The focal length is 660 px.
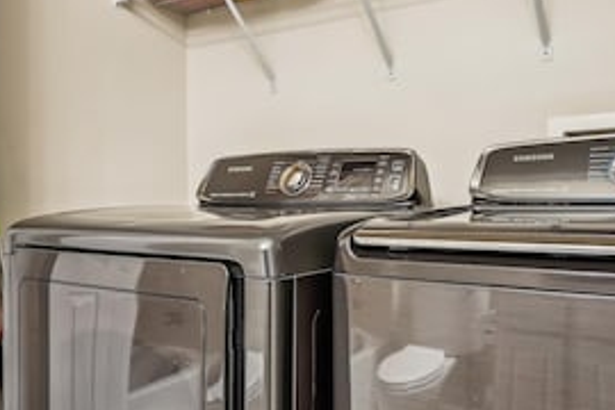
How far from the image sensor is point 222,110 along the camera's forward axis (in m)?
2.12

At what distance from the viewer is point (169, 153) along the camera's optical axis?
7.01 feet

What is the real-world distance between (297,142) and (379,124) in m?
0.27

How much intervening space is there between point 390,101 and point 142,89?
793mm

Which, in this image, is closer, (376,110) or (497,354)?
(497,354)

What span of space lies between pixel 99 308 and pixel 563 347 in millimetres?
818

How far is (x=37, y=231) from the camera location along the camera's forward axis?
1324 millimetres

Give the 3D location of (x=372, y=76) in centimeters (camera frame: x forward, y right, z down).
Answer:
(182, 18, -35)

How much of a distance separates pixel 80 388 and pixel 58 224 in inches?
12.8

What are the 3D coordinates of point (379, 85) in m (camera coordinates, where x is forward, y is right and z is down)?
(1.81, 0.20, -0.33)

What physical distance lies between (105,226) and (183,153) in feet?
3.21

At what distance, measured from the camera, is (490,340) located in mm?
867

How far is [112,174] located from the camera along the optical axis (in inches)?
77.2

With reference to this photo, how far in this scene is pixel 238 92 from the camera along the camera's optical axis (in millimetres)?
2078

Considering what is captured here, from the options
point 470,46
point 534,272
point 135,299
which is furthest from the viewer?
point 470,46

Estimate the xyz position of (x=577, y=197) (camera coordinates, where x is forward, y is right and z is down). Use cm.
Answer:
(119, 48, -1)

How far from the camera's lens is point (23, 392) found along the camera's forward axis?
137 centimetres

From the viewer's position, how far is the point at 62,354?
1286 millimetres

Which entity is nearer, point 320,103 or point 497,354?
point 497,354

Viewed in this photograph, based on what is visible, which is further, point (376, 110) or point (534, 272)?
point (376, 110)

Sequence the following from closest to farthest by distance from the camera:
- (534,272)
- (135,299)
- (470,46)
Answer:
(534,272)
(135,299)
(470,46)

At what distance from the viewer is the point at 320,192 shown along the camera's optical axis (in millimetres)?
1543

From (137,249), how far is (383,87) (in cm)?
90
